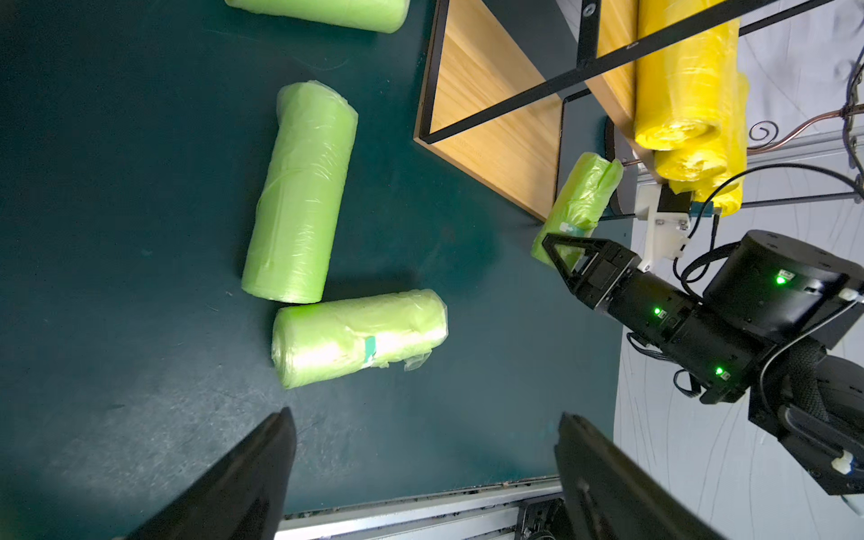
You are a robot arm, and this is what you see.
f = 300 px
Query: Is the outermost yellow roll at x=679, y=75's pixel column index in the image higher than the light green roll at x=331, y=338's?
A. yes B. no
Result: A.
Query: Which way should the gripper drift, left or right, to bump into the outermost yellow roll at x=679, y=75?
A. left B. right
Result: B.
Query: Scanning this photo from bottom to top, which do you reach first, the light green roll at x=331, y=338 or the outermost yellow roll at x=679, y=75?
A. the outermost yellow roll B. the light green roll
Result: B.
